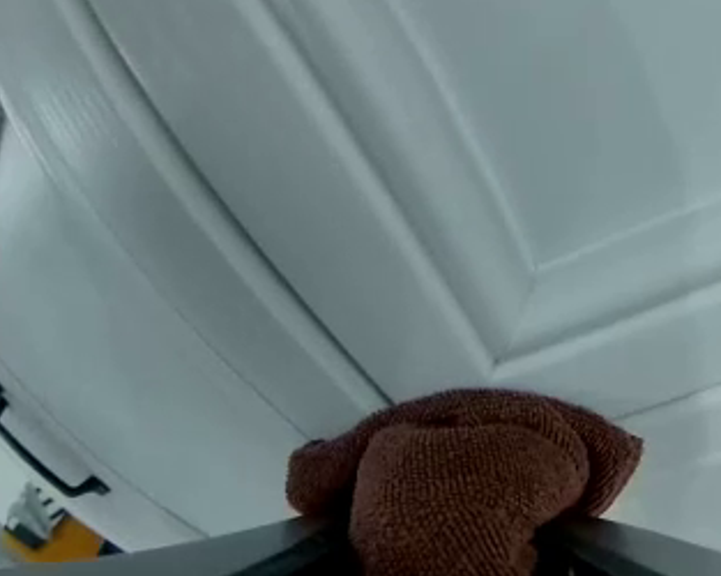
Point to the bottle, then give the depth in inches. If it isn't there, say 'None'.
None
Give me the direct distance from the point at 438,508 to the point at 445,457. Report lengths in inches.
Around 0.4 inches.
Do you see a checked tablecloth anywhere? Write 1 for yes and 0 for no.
0
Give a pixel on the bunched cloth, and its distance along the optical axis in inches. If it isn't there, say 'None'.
466,475, 2.2 inches
